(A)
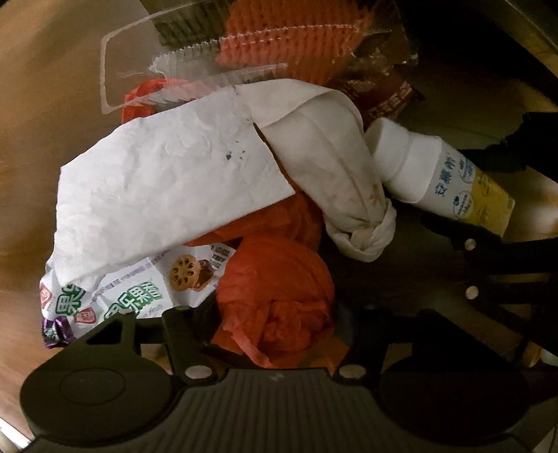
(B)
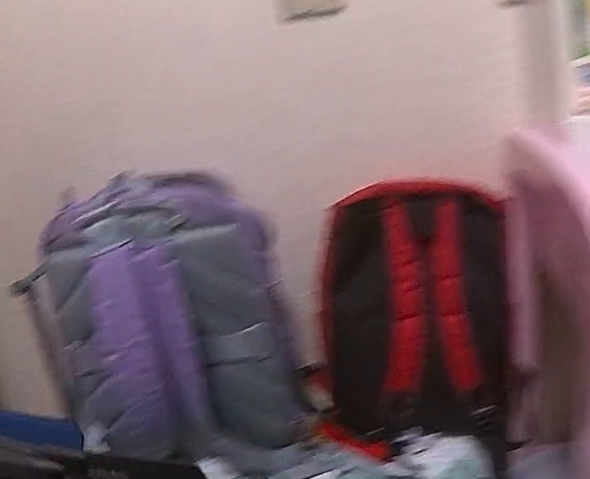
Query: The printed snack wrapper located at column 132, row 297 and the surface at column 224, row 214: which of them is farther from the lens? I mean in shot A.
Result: The printed snack wrapper located at column 132, row 297.
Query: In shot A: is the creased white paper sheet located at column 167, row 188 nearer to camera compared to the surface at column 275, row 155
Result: Yep.
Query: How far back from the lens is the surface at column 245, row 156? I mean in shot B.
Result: 907 millimetres.
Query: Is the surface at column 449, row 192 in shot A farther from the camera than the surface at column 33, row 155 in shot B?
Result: Nope.
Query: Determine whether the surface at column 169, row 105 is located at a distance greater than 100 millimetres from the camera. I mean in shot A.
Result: Yep.
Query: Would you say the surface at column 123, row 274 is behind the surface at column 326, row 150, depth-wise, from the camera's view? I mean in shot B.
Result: Nope.
